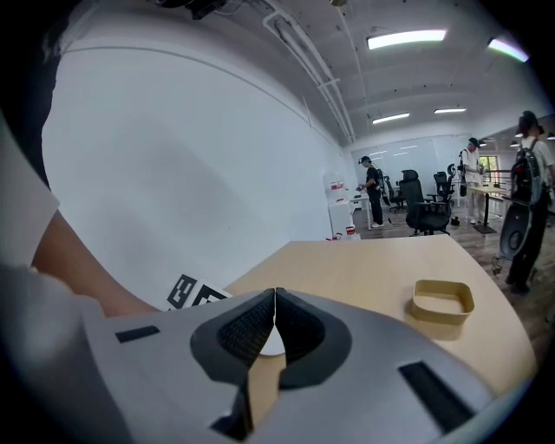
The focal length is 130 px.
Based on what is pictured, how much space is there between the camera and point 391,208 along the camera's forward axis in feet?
10.63

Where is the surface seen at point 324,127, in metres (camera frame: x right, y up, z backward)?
(0.987, 2.012, -2.320)

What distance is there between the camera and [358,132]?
10.836 feet

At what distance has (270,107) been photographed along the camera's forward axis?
925mm

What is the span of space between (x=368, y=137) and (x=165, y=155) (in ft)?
16.28

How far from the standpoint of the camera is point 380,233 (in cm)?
209.7

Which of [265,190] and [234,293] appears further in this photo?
[265,190]

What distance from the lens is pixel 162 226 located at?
371mm

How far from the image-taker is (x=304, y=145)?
1.39 m

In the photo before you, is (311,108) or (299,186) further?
(311,108)

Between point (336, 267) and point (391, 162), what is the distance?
15.048 ft

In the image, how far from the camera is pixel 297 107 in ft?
4.44

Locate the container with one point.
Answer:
(442, 302)

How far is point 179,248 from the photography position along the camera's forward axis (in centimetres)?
41.4

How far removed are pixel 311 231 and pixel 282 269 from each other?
2.485 ft

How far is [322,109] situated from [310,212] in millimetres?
2949

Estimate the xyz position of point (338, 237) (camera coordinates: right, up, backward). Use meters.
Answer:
(0.708, -0.174, -1.443)

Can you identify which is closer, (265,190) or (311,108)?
(265,190)
